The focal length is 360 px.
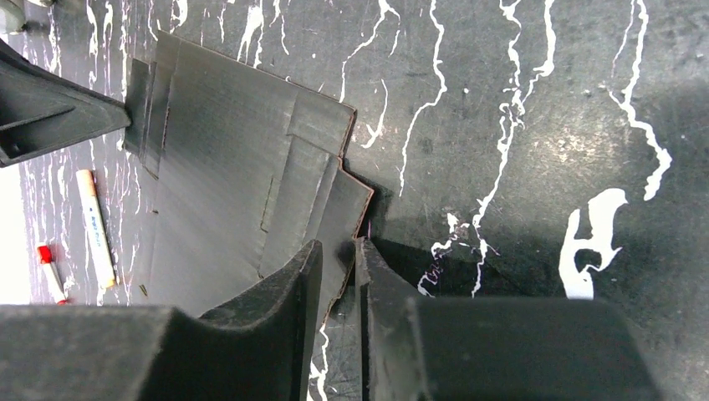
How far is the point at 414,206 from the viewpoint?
5.41 inches

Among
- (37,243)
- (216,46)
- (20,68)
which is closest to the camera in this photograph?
(216,46)

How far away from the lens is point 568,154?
4.10 inches

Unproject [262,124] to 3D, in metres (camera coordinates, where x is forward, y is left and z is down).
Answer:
(0.190, 0.048, -0.042)

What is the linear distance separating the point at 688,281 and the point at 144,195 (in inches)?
12.84

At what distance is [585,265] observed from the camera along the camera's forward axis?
0.340ft

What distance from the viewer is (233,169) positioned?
0.692 ft

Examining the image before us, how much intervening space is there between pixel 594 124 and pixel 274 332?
0.325ft

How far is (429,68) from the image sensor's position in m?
0.129

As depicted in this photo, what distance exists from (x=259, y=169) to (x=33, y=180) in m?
0.551

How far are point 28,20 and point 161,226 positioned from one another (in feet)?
1.415

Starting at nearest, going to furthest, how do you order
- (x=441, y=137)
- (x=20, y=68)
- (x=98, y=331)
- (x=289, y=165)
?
(x=98, y=331)
(x=441, y=137)
(x=289, y=165)
(x=20, y=68)

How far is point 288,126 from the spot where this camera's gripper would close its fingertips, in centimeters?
6.7

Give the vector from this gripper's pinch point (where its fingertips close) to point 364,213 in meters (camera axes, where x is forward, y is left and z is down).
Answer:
(0.001, -0.012, -0.014)

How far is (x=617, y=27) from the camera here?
0.311 feet

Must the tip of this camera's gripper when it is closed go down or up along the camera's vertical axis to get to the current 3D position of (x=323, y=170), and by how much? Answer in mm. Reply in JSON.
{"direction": "up", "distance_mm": 33}

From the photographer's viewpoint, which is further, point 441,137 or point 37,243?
point 37,243

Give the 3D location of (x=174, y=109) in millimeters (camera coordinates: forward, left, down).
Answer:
(249, 125, -66)

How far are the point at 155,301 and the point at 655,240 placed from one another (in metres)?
0.325

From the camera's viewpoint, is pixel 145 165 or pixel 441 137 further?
pixel 145 165

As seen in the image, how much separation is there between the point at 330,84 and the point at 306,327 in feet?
0.334

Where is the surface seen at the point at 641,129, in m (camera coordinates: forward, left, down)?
(0.093, -0.075, -0.019)

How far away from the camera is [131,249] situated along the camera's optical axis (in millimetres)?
320

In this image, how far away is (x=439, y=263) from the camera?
133 millimetres

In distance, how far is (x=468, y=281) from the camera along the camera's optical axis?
4.98 inches

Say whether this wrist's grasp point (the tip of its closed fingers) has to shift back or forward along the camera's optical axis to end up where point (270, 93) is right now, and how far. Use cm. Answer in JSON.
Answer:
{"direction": "forward", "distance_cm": 3.4}

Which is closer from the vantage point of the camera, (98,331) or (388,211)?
(98,331)
